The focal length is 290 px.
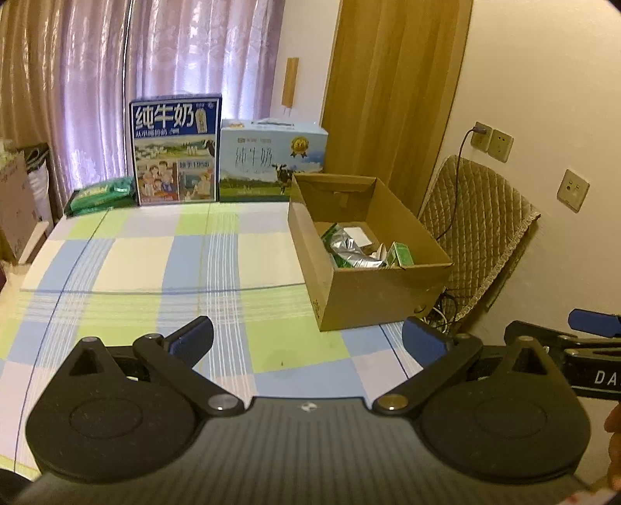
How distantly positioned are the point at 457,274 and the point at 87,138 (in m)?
1.890

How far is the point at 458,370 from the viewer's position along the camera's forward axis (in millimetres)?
71

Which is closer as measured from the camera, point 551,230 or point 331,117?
point 551,230

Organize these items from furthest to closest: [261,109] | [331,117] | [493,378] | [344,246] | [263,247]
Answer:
[261,109] > [331,117] > [263,247] > [344,246] > [493,378]

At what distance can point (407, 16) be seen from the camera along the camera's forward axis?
0.641 m

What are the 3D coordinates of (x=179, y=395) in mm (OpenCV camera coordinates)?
(-31, 35, 58)

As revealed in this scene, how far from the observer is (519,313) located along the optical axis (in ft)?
2.283

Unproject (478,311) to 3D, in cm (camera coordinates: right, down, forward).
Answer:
(58.1, 21.5, 85.8)

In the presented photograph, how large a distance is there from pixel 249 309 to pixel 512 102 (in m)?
0.917

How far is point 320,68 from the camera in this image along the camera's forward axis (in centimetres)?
77.2

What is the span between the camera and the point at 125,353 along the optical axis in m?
0.079

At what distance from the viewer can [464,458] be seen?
0.124 ft

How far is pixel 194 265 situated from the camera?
0.524 metres

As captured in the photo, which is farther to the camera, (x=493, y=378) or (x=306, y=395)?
(x=306, y=395)

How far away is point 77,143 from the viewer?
1.164 m

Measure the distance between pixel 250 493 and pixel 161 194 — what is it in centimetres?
74.5

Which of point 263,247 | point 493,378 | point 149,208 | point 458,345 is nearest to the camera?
point 493,378

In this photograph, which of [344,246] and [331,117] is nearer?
[344,246]

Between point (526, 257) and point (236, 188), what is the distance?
84.2 centimetres

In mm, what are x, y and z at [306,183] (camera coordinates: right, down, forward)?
(-7, -144, 637)

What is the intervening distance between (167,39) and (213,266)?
1347 millimetres

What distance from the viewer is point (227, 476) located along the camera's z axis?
0.038 meters

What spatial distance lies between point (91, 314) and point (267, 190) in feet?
1.688
